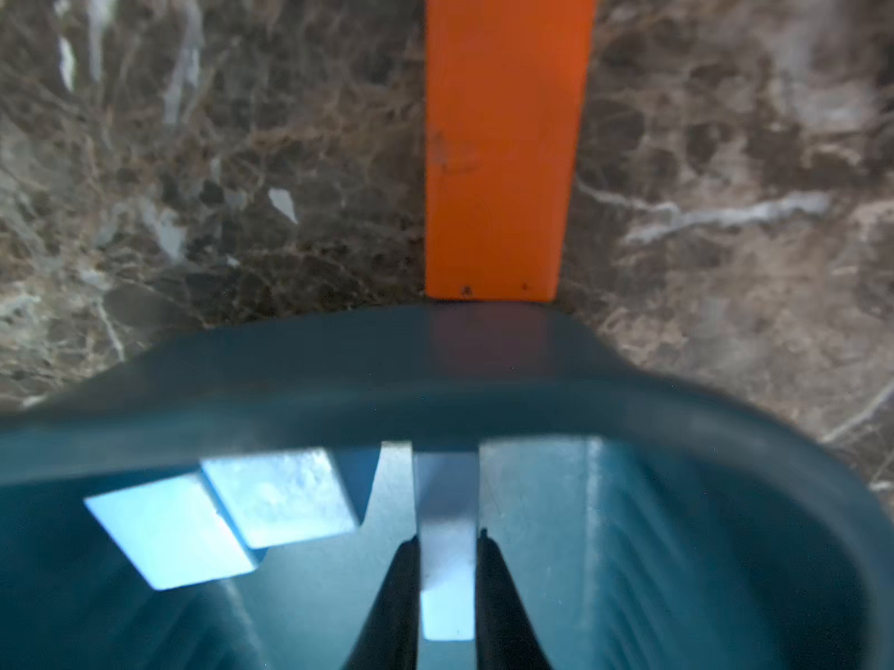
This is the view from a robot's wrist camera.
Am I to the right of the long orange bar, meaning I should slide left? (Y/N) N.
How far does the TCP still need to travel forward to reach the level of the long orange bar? 2cm.
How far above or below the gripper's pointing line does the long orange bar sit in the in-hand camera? Up by 9cm.
